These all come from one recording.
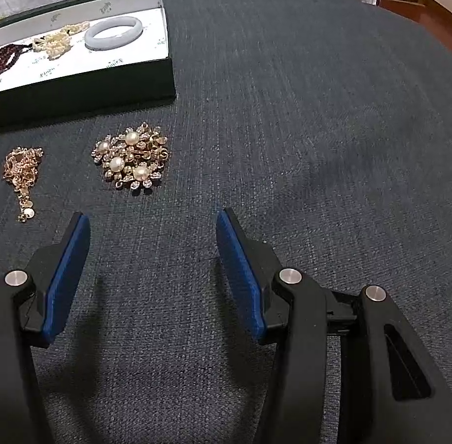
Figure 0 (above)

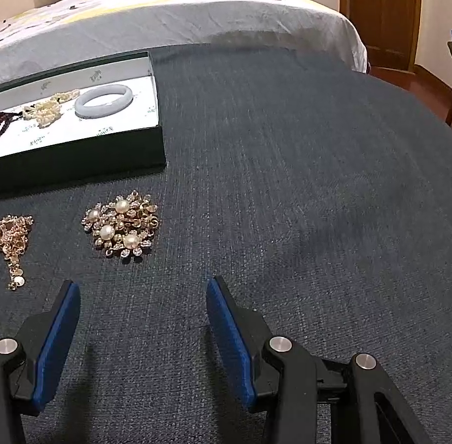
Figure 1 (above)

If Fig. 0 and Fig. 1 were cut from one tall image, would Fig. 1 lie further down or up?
up

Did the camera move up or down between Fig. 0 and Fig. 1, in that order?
up

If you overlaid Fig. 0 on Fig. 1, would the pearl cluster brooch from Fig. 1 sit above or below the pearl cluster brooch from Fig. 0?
below

